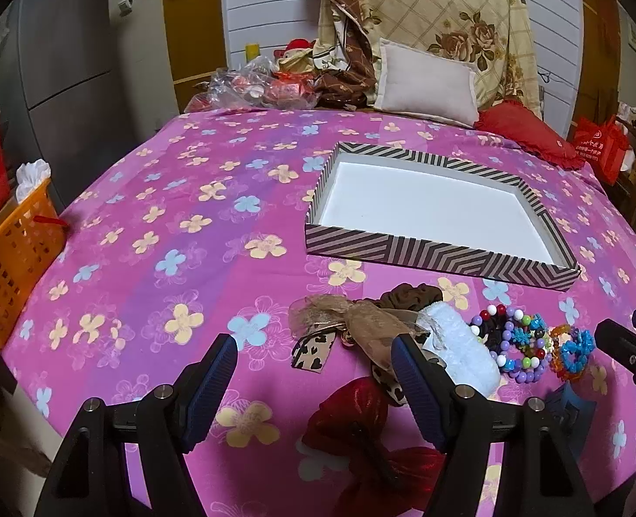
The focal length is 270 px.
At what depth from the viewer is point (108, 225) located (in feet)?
1.083

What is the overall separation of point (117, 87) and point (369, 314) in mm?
1484

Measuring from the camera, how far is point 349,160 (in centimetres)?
41.2

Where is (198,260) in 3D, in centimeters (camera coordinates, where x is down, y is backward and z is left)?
(0.1, -26.9, 12.8)

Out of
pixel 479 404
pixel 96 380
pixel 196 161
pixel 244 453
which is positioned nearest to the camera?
pixel 479 404

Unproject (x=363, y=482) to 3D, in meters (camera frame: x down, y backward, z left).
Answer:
(0.130, -0.114, -0.027)

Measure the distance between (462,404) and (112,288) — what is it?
1.085 ft

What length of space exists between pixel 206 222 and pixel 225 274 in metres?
0.102

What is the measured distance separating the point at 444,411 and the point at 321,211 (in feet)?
0.866

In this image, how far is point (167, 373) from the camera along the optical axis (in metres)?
0.178

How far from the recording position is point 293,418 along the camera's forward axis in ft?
0.522

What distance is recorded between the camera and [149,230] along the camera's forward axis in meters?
0.314

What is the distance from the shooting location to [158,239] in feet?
0.975

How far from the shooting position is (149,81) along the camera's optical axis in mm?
1052

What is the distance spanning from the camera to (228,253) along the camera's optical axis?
0.275 meters

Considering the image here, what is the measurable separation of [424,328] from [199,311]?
0.615 feet

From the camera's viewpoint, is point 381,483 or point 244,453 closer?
point 381,483

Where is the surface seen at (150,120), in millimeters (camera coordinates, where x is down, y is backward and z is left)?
(-839, -1229, 997)

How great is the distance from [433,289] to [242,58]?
4.283 ft

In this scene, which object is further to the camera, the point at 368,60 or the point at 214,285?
the point at 368,60

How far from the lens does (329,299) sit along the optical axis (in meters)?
0.189

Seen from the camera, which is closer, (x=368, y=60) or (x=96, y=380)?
(x=96, y=380)

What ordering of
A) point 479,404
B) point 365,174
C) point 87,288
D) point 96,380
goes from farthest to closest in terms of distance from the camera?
point 365,174 > point 87,288 > point 96,380 > point 479,404
